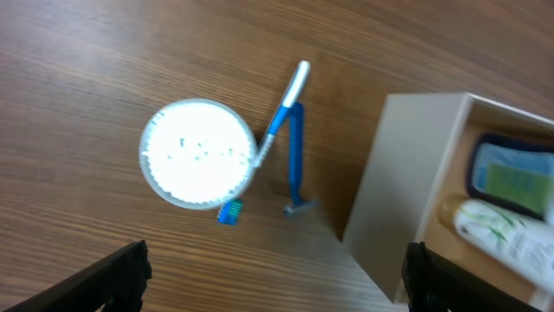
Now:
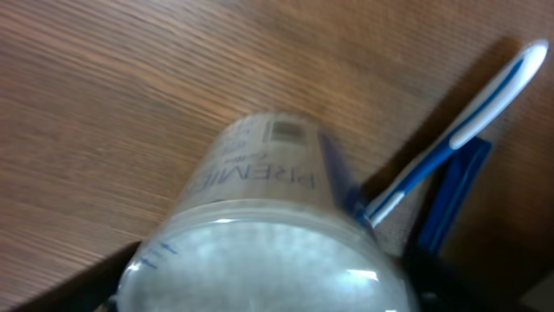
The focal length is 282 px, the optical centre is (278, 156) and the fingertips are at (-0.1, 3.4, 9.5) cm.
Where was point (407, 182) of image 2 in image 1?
[271, 128]
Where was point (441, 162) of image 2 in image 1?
[283, 115]
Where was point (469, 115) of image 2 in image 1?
[287, 91]
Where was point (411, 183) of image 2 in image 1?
[273, 128]
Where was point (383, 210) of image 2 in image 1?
[263, 146]
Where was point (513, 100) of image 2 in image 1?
[303, 84]
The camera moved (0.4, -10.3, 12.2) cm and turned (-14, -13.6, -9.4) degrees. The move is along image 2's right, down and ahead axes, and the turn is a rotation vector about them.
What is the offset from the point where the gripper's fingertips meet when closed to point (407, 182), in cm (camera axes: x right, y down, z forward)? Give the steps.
Same point in image 1: (271, 128)
Lens distortion: small
Without the rotation = (271, 128) rotated by (14, 13.6, 9.4) degrees = (352, 58)
Disparity in y = 58 - 182 = -124 px
Pixels from centre = 58 - 156 = -98 px
Depth = (focal length · move down - pixels from centre · move ahead) / disparity = (282 · (-10.3) - (-98) · 12.2) / (-124) = (-2904.6 - (-1195.6)) / (-124) = -1709 / (-124) = 13.8 cm
Right of the camera = (x - centre x) · depth / focal length = (407 - 278) · 13.8 / 282 = 6.3 cm
Down from the camera = (y - centre y) · depth / focal length = (182 - 156) · 13.8 / 282 = 1.3 cm
Offset = (right, down, depth) - fingertips = (6.3, 1.3, 13.8) - (-0.1, 3.4, 9.5) = (6.4, -2.1, 4.3) cm
Is that point where the fingertips would close? no
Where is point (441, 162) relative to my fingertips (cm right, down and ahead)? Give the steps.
Same point in image 1: (283, 115)
Lens distortion: small
Without the rotation = (283, 115) rotated by (14, 13.6, 9.4) degrees = (368, 45)
Disparity in y = 45 - 162 = -117 px
Pixels from centre = 45 - 156 = -111 px
Depth = (focal length · move down - pixels from centre · move ahead) / disparity = (282 · (-10.3) - (-111) · 12.2) / (-117) = (-2904.6 - (-1354.2)) / (-117) = -1550.4 / (-117) = 13.3 cm
Right of the camera = (x - centre x) · depth / focal length = (441 - 278) · 13.3 / 282 = 7.7 cm
Down from the camera = (y - centre y) · depth / focal length = (162 - 156) · 13.3 / 282 = 0.3 cm
Offset = (right, down, depth) - fingertips = (7.7, 0.3, 13.3) - (-0.1, 3.4, 9.5) = (7.8, -3.1, 3.8) cm
Is that point where the fingertips would close? no
